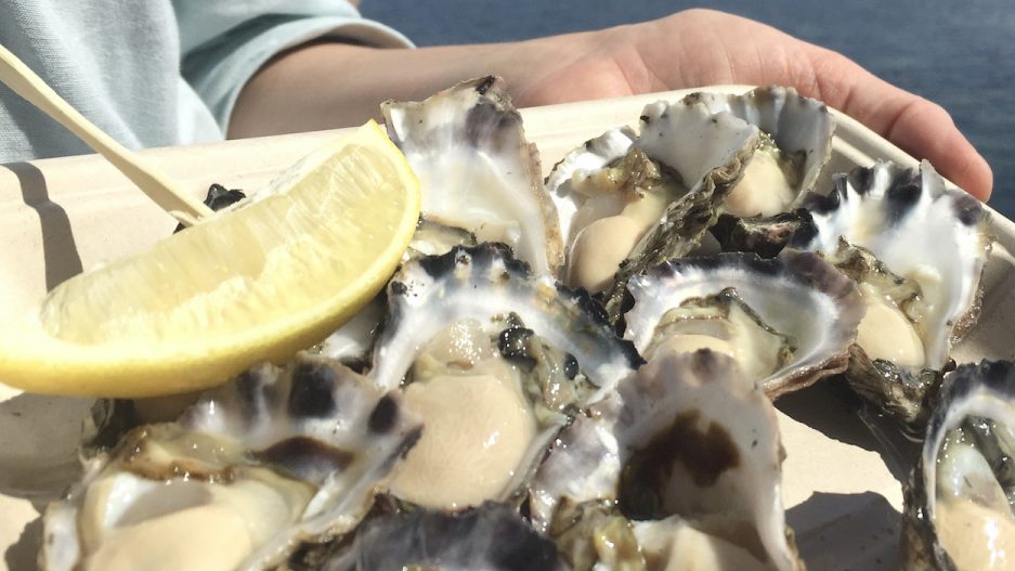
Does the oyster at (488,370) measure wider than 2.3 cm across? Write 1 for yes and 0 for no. 1
